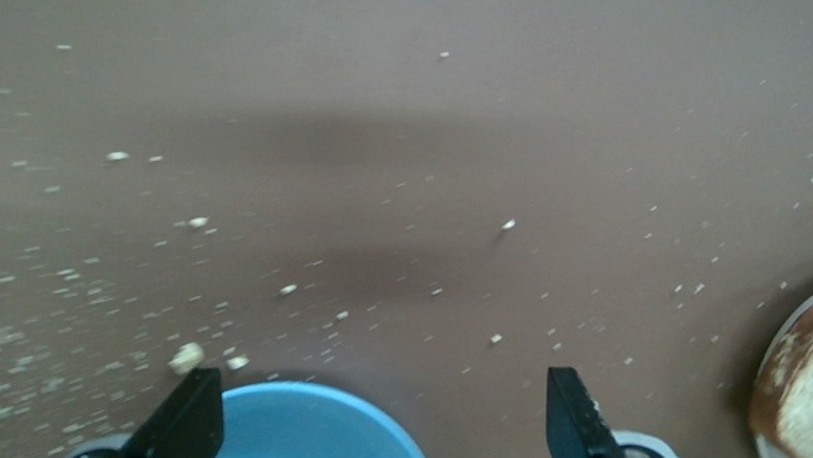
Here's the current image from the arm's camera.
[request] Which of the bread slice or the blue plate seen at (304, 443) is nearest the gripper's fingertips? Reply in plain English.
[reply] The hand is nearer to either the bread slice or the blue plate, and that one is the blue plate.
